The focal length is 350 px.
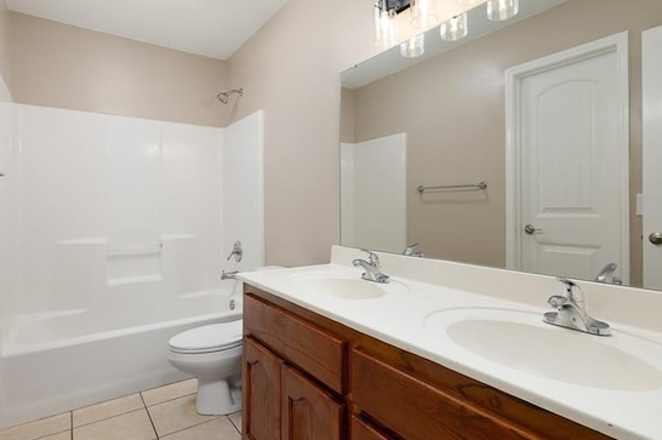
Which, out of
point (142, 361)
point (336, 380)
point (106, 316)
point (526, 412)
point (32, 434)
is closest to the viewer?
point (526, 412)

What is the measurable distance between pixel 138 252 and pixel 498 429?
9.42ft

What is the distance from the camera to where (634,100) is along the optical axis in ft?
3.02

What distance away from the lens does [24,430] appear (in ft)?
6.00

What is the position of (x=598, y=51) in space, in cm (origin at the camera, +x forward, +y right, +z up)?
(98, 75, 48)

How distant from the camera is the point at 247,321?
1.53 m

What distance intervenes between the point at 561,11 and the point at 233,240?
2.63m

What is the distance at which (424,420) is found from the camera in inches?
30.0

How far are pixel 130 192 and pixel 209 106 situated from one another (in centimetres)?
102

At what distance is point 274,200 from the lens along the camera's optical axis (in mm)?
2430

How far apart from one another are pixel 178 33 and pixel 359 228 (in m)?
2.16

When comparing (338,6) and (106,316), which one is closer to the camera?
(338,6)

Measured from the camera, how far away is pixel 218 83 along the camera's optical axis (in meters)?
3.17

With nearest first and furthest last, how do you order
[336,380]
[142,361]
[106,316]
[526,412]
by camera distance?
[526,412]
[336,380]
[142,361]
[106,316]

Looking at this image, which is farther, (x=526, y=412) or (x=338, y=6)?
(x=338, y=6)

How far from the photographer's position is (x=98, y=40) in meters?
2.62

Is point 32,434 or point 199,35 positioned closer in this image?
point 32,434

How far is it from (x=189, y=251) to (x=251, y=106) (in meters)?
1.36

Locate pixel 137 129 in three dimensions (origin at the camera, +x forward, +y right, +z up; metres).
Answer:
(2.79, -1.56, 0.73)

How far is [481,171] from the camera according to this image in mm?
1294

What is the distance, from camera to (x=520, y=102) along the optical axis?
1.17m

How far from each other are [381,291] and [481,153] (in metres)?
0.64

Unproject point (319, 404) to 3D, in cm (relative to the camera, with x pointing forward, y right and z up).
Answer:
(106, -3, -55)
